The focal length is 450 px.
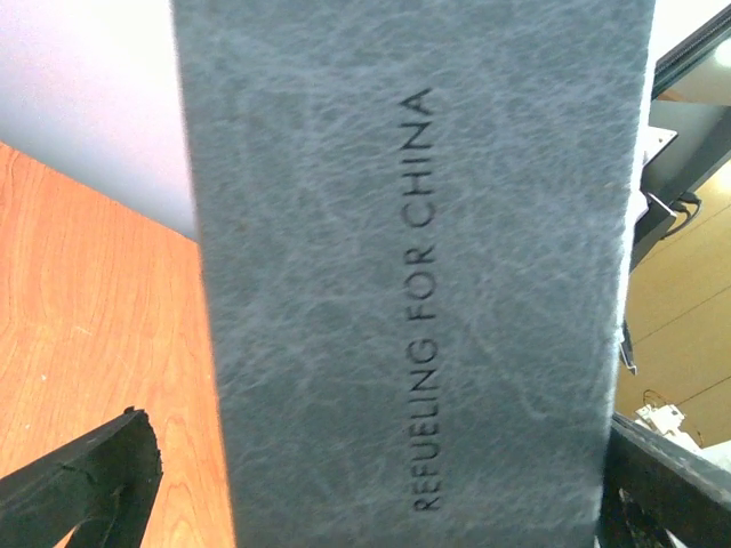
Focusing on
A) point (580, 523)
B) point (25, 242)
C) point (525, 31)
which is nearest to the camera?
point (525, 31)

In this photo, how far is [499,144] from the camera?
0.214 ft

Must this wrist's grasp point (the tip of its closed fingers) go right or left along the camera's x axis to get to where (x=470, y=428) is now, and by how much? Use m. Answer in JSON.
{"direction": "right", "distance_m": 0.017}

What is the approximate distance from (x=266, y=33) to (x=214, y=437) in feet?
1.451

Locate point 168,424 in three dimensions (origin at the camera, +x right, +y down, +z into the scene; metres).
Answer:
(-0.176, 0.135, 0.404)

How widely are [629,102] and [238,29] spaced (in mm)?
56

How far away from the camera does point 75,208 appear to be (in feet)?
1.600

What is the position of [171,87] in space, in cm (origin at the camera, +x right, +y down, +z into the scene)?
(-22.7, -22.5, 53.0)

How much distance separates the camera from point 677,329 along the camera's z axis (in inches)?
79.43

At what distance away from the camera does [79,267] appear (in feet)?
1.441

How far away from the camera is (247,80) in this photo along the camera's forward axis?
6.2 cm

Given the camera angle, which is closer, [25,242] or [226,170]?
[226,170]

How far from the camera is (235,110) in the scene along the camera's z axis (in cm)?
6.3

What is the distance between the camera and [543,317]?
7.3 centimetres

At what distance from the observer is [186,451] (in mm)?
401

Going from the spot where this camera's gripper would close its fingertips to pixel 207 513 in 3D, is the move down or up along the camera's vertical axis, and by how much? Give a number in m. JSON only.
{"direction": "down", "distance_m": 0.168}

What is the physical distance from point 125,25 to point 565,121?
0.557m

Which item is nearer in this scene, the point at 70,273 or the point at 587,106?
the point at 587,106

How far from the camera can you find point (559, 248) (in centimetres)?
6.9

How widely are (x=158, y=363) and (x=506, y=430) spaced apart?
43.2 cm

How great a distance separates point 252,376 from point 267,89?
0.044 meters

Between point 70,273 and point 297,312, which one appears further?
point 70,273

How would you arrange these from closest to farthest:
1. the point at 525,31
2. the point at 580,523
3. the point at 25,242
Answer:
the point at 525,31
the point at 580,523
the point at 25,242

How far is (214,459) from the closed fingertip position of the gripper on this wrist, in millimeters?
380

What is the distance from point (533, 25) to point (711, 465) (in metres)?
0.071

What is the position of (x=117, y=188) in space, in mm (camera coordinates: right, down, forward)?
(-323, -114, 585)

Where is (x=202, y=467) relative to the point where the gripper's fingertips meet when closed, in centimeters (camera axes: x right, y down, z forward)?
(-14.6, 14.0, 30.8)
